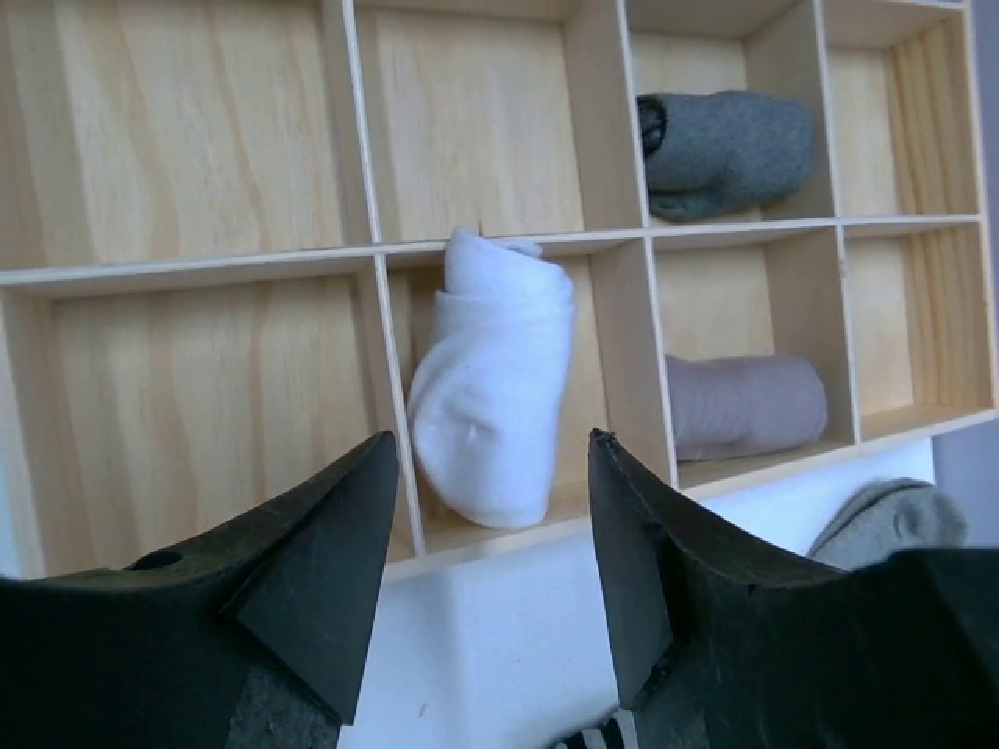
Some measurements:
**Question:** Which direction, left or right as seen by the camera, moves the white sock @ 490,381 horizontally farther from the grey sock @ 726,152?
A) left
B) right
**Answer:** A) left

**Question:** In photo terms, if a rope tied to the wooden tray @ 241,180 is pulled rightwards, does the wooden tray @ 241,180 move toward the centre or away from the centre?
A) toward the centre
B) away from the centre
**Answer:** A) toward the centre

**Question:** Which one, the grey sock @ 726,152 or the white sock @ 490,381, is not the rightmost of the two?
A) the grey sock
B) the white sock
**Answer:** B) the white sock

